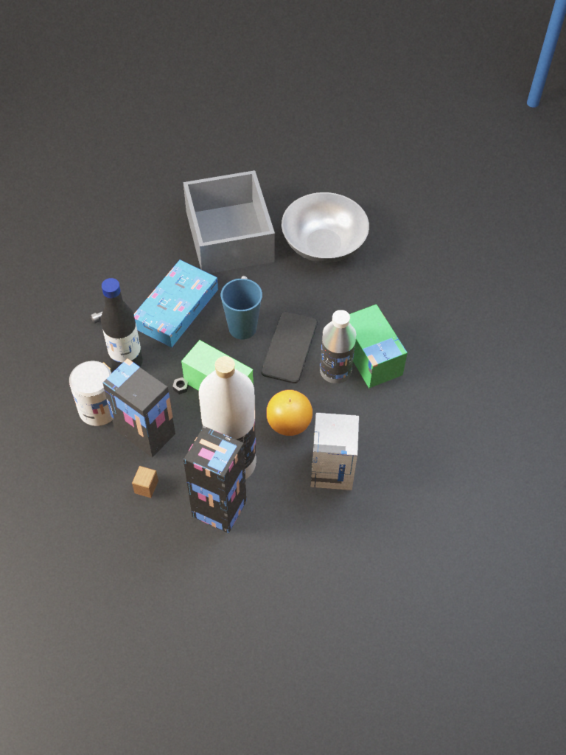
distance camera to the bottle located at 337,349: 1.75 m
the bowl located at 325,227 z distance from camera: 2.05 m
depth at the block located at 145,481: 1.68 m
